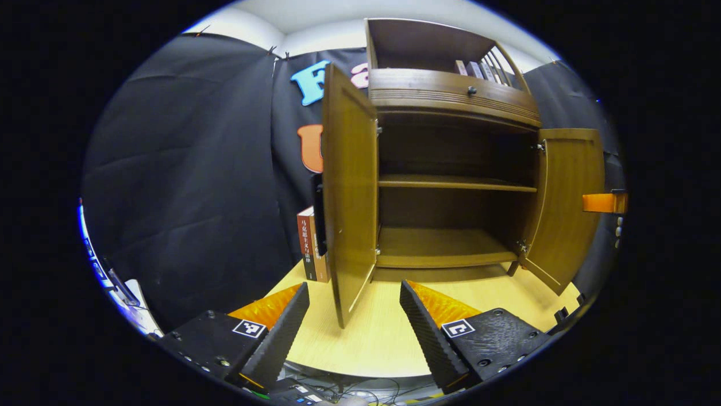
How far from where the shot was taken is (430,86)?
14.20 inches

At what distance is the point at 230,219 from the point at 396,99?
79.2 cm

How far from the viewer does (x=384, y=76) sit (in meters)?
0.37

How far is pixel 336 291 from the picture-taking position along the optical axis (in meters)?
0.23

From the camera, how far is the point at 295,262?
105.9 centimetres

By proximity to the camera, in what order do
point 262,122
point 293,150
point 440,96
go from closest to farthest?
point 440,96 → point 262,122 → point 293,150

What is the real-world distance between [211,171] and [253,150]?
236mm

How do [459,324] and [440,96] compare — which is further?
[440,96]

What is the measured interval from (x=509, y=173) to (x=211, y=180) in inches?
46.90

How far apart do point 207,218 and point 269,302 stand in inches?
27.73

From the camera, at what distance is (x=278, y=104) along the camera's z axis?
80.5 cm

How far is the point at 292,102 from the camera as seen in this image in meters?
0.82

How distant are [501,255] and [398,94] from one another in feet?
2.19

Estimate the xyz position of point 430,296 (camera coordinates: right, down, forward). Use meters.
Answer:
(0.050, 0.076, 0.110)

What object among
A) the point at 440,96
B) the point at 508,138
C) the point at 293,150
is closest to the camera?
the point at 440,96

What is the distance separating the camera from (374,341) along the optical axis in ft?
1.00

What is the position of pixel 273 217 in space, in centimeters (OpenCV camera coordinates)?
(-44.5, 8.5, 86.6)

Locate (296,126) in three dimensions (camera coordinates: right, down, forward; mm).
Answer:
(-343, -464, 864)

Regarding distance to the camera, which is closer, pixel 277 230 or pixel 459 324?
pixel 459 324

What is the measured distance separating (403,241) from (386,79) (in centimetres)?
61.8

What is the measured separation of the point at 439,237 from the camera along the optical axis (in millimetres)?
689

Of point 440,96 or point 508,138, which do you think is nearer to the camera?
point 440,96

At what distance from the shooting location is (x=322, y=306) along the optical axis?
43.4cm
